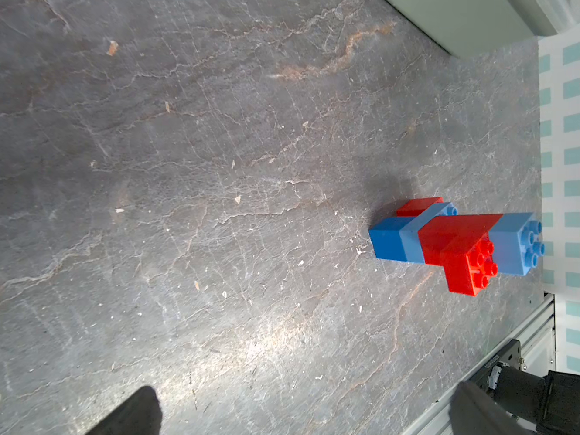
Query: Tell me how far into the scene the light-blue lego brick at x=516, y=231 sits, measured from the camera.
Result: ~208 mm
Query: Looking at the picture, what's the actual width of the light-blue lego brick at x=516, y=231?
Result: ~37 mm
